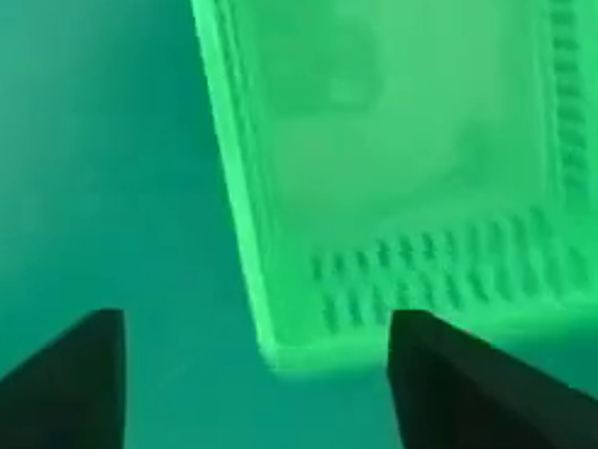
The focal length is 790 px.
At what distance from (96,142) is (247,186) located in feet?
0.219

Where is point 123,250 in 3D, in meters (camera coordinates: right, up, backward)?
(-0.059, -0.009, -0.258)

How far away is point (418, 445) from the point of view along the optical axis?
0.099 meters

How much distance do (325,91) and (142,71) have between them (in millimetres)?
58

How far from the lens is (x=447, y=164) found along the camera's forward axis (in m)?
0.264

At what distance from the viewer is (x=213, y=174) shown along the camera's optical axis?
0.254 meters

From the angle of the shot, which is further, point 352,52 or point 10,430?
point 352,52

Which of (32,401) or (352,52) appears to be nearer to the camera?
(32,401)

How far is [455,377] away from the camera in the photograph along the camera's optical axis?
0.286 feet

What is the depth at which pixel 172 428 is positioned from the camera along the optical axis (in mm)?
279

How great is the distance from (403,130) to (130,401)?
0.431 feet

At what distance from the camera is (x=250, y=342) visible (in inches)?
10.79

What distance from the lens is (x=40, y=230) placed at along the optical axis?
0.252 m

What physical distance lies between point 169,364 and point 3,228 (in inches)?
2.91

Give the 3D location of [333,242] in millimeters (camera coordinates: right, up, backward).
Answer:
(10, -6, -268)

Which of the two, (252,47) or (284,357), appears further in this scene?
(252,47)

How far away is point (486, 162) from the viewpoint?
0.871ft

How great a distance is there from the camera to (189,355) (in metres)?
0.272

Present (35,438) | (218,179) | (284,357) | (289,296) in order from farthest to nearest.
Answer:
(218,179)
(289,296)
(284,357)
(35,438)

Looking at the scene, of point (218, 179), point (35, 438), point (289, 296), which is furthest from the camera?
point (218, 179)

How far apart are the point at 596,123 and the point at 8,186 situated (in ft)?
0.584

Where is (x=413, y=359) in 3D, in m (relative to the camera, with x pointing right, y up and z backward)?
(0.013, -0.016, -0.098)

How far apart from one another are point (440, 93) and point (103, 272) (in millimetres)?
123
